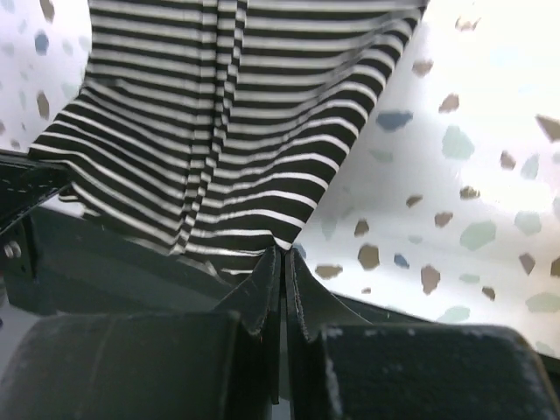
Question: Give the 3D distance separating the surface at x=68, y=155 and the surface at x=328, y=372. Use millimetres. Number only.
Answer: 223

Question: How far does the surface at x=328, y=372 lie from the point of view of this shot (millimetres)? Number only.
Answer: 32

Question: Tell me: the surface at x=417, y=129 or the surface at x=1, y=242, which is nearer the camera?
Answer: surface at x=417, y=129

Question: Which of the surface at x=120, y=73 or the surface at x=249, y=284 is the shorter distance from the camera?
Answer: surface at x=249, y=284

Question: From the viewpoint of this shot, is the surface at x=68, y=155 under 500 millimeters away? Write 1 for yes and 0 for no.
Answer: 1

